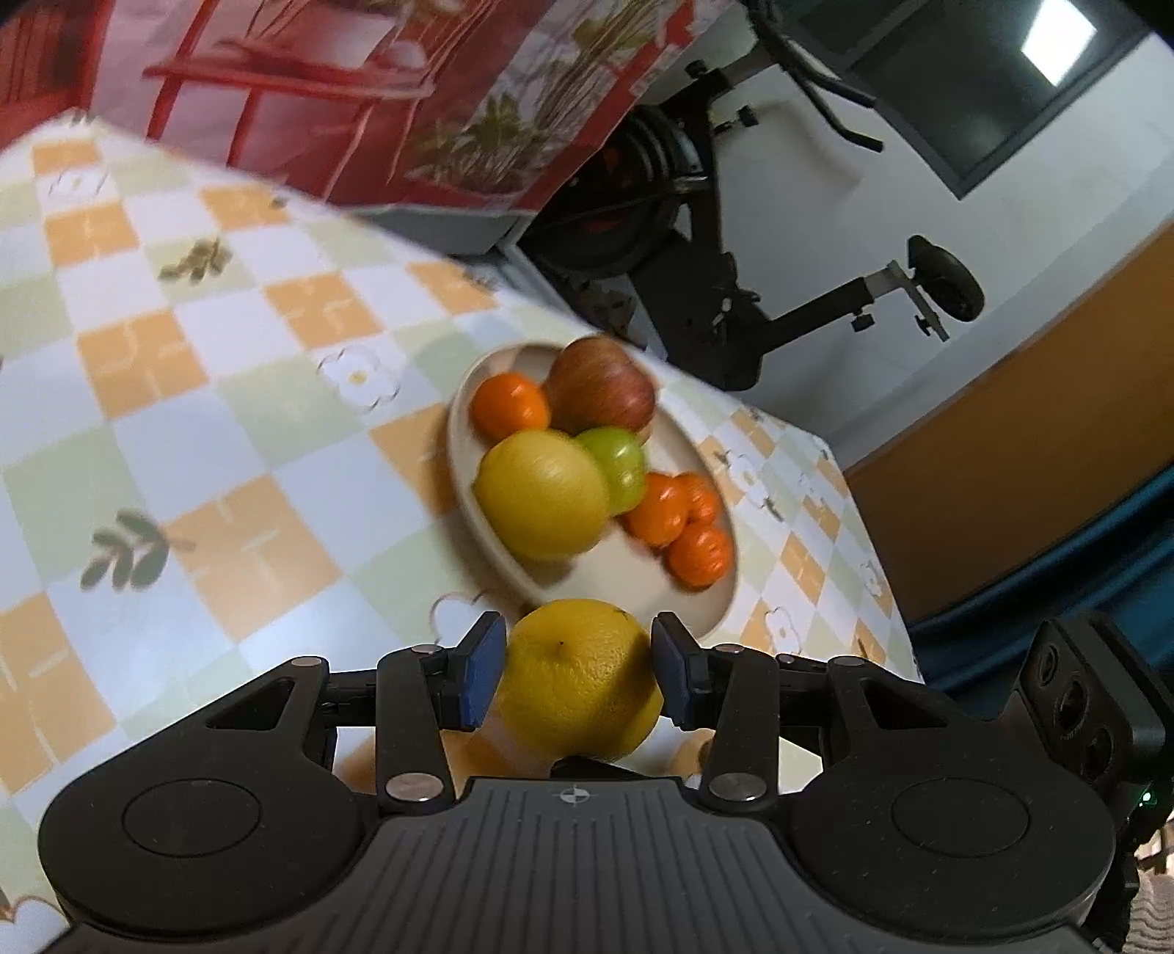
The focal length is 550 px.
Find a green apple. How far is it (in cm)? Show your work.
Pixel: (613, 448)
Edges: (601, 427), (637, 503)
Apparent span = sqrt((637 - 601)**2 + (503 - 427)**2) = 84 px
Physical span ~ 4.3 cm
Depth = focal length * physical span / apparent span = 550 * 4.3 / 84 = 28.2 cm
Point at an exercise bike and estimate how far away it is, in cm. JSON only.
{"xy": [609, 223], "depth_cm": 119.7}
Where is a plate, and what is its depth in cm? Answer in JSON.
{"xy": [621, 574], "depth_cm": 29.5}
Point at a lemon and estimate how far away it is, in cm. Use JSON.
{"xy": [577, 690], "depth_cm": 14.8}
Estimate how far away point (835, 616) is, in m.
0.424
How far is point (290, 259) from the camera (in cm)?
27.0
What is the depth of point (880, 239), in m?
1.117
